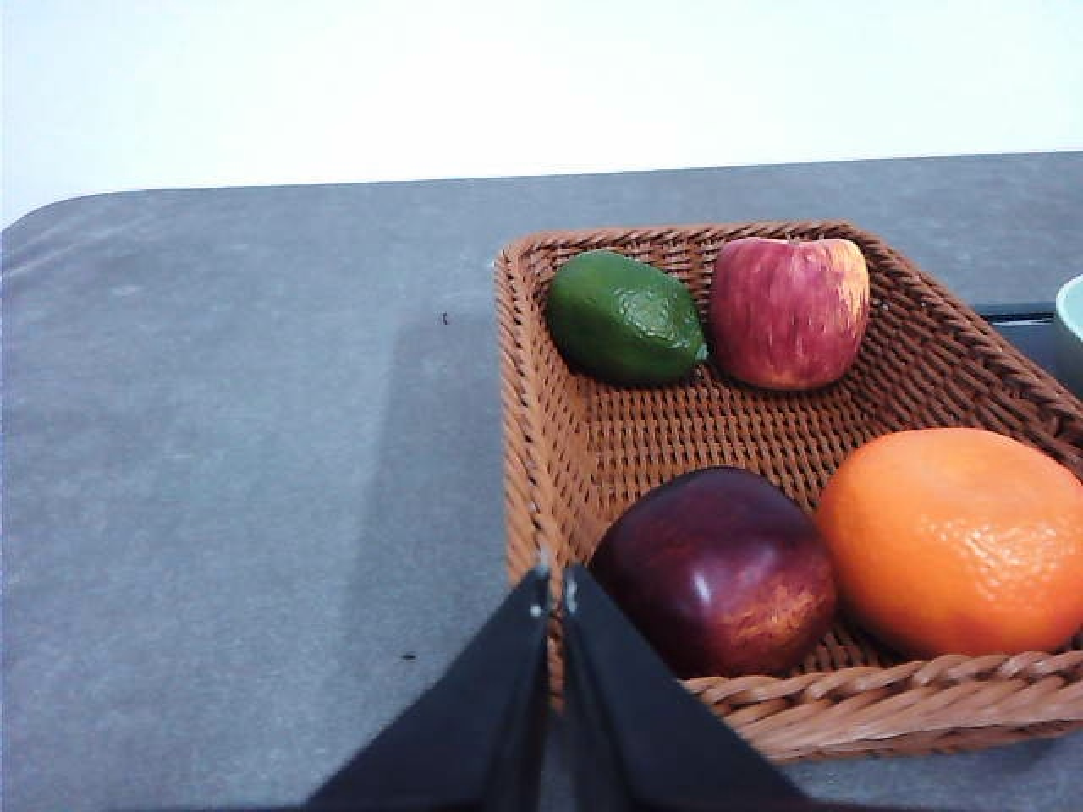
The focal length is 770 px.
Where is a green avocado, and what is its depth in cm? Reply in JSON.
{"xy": [625, 317], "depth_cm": 34.6}
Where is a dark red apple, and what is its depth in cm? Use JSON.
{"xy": [718, 569], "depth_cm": 19.6}
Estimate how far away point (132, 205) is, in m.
0.658
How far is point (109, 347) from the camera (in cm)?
44.2
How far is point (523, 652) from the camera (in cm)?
9.6
